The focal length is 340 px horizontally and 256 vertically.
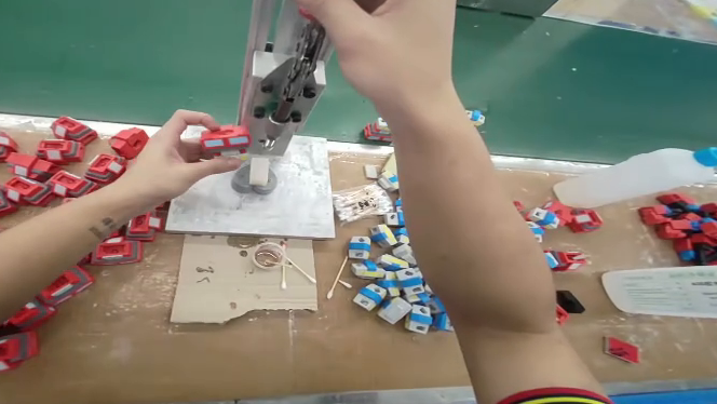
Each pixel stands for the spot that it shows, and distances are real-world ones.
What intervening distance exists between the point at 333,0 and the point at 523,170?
536mm

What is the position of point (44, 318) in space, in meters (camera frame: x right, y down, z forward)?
(-0.298, 0.151, 0.270)

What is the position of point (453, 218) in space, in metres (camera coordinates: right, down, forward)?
(0.056, 0.013, 0.230)

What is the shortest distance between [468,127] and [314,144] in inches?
11.67

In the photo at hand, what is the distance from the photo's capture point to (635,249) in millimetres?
649

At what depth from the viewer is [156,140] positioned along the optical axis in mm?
270

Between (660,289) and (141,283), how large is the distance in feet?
2.032

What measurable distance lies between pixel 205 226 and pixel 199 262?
0.054 metres

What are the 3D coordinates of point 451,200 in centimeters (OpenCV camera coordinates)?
(5.4, -0.1, 22.5)

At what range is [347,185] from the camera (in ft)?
1.580

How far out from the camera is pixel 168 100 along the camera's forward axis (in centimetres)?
81.3

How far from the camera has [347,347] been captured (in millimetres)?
386

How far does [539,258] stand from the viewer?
263 mm

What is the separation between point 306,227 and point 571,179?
17.68 inches

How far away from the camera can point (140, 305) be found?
31.7 cm

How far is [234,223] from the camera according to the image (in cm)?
37.7

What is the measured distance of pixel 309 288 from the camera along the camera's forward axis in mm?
392

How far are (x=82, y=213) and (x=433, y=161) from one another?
0.259m
